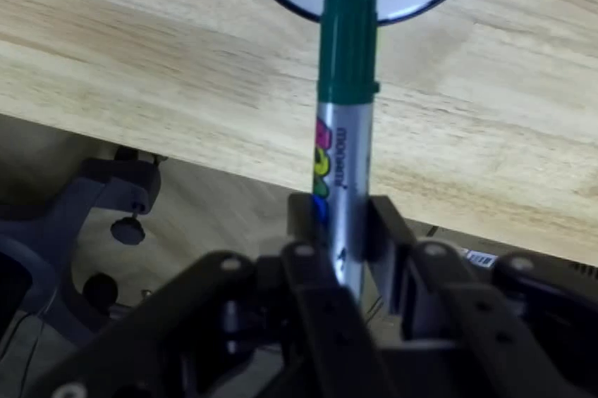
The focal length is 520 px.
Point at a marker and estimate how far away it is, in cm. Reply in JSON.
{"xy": [348, 86], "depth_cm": 15.3}
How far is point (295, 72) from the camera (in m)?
0.331
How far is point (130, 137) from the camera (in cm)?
39.4
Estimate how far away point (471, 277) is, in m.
0.115
